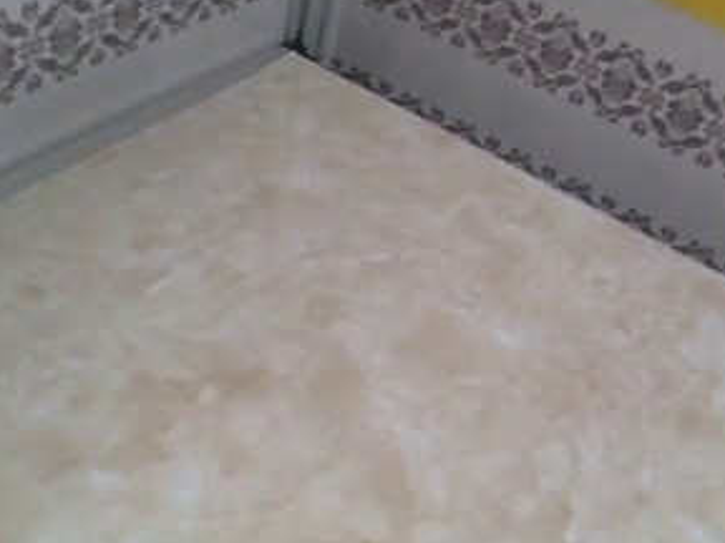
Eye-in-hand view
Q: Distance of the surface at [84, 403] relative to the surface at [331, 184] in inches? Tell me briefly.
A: They're about 10.8 inches apart.
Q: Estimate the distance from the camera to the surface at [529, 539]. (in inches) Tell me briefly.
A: 21.0 inches or so.
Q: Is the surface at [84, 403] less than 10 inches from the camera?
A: no
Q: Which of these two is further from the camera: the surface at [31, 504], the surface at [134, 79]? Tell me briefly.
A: The surface at [134, 79] is more distant.
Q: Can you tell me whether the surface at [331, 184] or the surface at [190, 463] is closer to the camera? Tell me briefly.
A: Should be the surface at [190, 463].
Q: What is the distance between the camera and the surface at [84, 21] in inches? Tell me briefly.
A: The camera is 28.4 inches from the surface at [84, 21].
